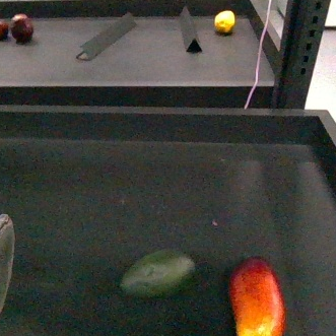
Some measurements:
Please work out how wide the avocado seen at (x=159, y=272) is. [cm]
about 5.6 cm
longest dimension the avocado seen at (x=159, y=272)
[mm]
about 89 mm
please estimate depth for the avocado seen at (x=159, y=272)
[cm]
about 51.0 cm
